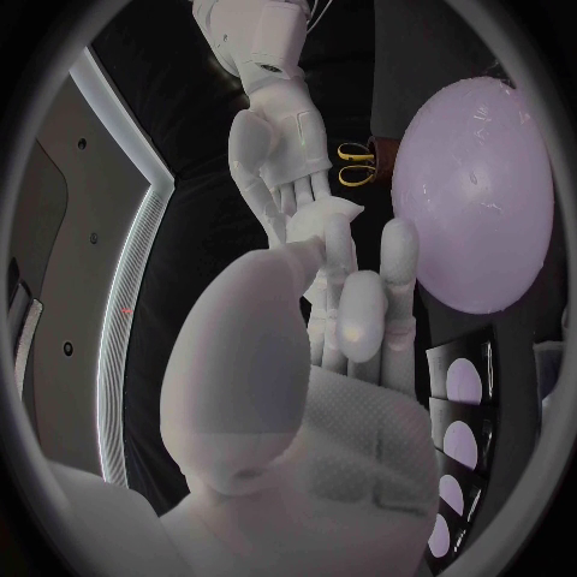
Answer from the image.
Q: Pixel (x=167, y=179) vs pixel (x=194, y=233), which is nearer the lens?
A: Pixel (x=194, y=233).
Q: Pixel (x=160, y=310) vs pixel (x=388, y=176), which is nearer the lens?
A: Pixel (x=388, y=176).
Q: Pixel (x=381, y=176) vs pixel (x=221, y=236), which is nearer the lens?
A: Pixel (x=381, y=176).
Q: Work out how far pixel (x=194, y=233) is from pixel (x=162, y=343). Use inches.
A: 23.9 inches.
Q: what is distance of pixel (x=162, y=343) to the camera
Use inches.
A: 30.6 inches.
